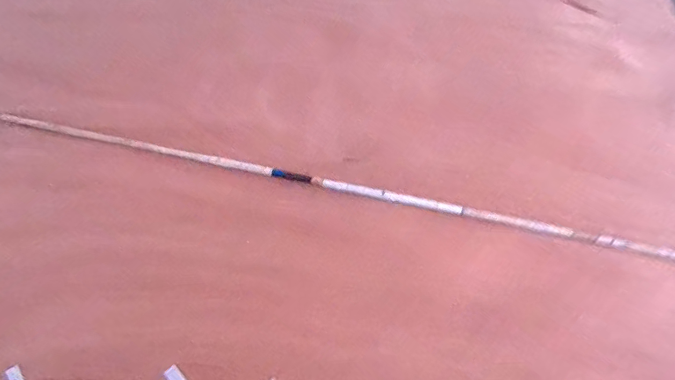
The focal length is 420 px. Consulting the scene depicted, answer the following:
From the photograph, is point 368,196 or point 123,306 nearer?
point 123,306

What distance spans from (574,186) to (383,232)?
0.964 feet

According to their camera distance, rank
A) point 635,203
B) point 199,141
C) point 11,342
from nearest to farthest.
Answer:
point 11,342 → point 635,203 → point 199,141

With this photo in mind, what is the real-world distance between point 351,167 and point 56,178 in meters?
0.44

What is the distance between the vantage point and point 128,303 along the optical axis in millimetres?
496

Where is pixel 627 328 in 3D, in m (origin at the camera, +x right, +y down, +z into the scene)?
(0.332, 0.159, 0.513)

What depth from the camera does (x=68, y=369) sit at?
458 millimetres

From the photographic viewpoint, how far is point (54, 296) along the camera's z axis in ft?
1.67

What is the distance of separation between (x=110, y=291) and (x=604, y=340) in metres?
0.58

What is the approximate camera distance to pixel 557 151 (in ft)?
2.20

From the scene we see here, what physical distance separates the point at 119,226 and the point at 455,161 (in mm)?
491

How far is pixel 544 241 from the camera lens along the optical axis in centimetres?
57.1

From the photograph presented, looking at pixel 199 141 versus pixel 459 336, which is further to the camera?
pixel 199 141

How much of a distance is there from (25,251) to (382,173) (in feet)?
1.67

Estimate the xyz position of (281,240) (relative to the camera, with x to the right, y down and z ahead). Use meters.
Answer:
(-0.075, 0.066, 0.553)

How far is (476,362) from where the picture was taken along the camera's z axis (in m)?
0.49

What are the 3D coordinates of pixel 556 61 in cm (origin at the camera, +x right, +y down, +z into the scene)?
(39.0, -23.0, 77.8)

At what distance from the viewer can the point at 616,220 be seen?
0.59 meters

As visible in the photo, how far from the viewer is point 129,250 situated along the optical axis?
0.53m

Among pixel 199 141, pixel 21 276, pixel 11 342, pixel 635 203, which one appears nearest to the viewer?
pixel 11 342

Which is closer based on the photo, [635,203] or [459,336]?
[459,336]

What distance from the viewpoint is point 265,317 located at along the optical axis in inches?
19.98

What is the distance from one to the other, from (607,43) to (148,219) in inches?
34.27
